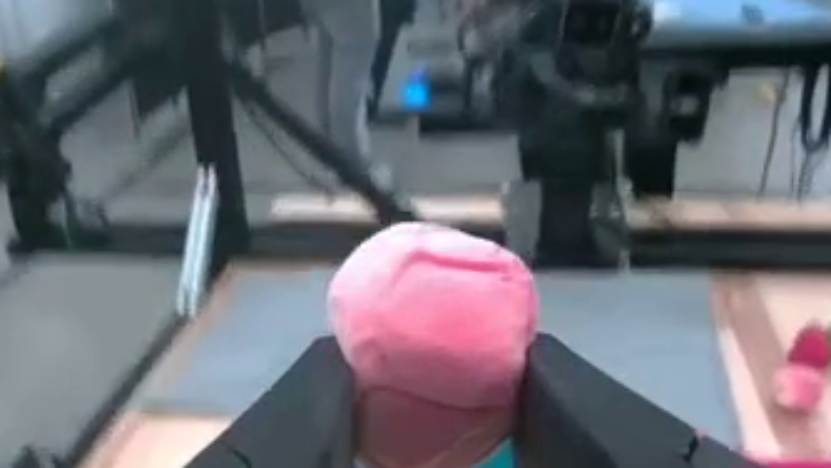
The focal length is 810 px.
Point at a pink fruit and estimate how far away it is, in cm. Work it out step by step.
Pixel: (431, 327)
Opposite edges: (352, 365), (535, 325)
Apparent span = sqrt((535 - 352)^2 + (365 - 325)^2) = 187 px
Physical span: about 2.3 cm
Distance from the camera = focal length * physical span / apparent span = 810 * 2.3 / 187 = 10.0 cm
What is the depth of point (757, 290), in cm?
74.2
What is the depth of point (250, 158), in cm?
89.6
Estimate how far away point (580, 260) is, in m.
0.788
